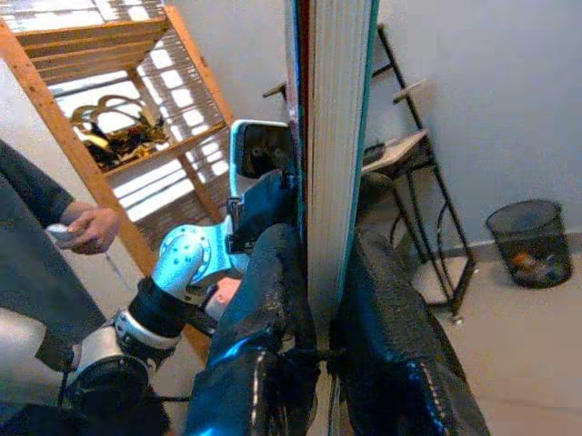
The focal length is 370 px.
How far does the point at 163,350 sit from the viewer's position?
0.352 m

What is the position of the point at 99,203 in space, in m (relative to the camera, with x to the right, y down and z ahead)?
(-0.470, -0.031, 0.905)

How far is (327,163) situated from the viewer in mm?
61

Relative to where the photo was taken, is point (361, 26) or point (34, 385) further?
point (34, 385)

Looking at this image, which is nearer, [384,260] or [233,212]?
[384,260]

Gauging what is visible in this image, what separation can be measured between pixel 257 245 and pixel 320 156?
0.096 ft

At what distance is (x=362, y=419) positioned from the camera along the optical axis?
0.064m

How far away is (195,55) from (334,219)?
1.286 m

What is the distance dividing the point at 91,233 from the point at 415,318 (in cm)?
76.4

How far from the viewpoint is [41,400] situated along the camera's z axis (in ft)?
1.091

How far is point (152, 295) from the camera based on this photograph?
1.068 ft

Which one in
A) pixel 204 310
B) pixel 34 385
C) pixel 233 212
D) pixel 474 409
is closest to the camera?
pixel 474 409

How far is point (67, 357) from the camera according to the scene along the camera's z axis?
0.339m

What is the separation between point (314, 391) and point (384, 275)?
24 millimetres

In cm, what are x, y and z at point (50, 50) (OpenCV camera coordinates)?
(-62.9, -43.7, 96.2)

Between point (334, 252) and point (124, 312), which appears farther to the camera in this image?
point (124, 312)

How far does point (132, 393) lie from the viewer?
1.111ft

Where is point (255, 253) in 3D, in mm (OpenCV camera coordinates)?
(-7, 8, 78)

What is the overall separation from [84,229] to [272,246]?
0.745 m

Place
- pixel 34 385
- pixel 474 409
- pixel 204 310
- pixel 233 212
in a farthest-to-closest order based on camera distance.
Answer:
1. pixel 204 310
2. pixel 34 385
3. pixel 233 212
4. pixel 474 409

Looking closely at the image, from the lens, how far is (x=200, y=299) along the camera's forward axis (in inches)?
13.85

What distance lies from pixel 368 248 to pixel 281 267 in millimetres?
19

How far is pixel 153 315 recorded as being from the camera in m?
0.339
